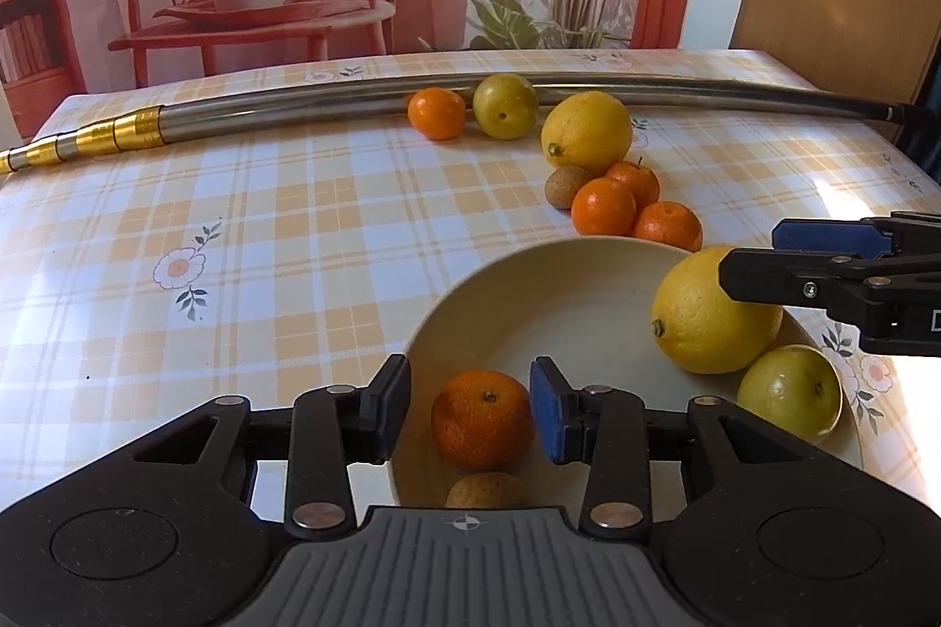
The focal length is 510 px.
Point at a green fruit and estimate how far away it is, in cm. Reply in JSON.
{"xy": [505, 105], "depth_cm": 32.5}
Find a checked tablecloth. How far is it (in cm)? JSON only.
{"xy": [241, 230], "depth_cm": 26.7}
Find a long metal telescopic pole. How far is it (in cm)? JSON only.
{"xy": [342, 105], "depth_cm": 34.6}
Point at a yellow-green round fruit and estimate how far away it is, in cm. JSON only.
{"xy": [791, 392], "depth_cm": 15.8}
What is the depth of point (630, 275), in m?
0.24
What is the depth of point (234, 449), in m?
0.07
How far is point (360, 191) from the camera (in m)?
0.30
